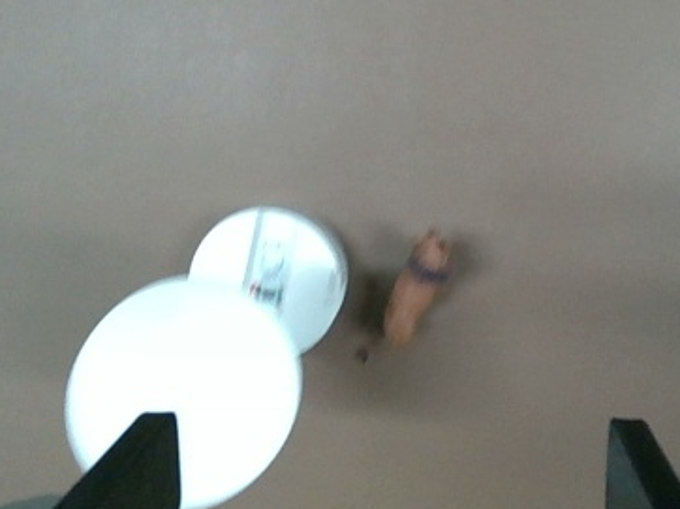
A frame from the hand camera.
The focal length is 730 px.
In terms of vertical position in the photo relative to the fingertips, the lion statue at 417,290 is further up.
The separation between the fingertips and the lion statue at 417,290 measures 36 cm.
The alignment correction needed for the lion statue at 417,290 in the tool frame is 1 cm left and 5 cm down.
